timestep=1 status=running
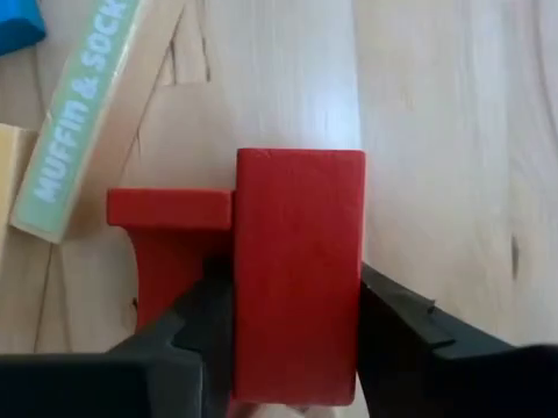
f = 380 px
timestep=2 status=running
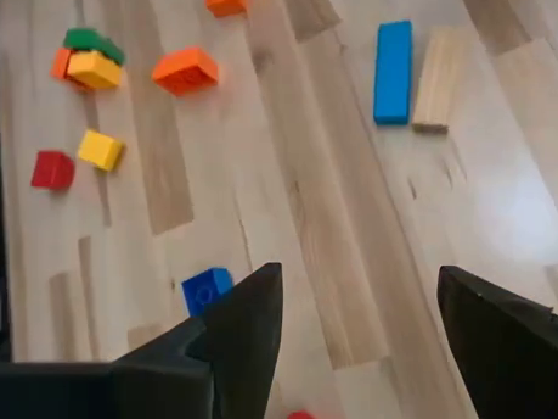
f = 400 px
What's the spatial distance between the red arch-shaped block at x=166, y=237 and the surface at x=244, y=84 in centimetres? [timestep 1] 5cm
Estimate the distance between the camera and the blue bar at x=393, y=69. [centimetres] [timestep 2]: 29cm
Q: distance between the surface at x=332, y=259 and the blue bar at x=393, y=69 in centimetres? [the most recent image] 15cm
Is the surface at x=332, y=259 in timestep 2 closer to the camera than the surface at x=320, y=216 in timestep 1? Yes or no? no
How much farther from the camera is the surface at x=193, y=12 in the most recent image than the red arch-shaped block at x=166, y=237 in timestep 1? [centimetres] 30cm
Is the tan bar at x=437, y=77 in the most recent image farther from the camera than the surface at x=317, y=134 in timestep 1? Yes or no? yes
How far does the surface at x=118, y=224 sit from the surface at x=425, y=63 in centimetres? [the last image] 31cm
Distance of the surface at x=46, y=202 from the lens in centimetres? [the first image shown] 9cm
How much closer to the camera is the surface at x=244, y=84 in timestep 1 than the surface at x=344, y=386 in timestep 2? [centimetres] 16cm
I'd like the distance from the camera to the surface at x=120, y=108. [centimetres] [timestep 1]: 10cm
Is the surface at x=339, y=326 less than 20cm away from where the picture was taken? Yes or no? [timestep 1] yes
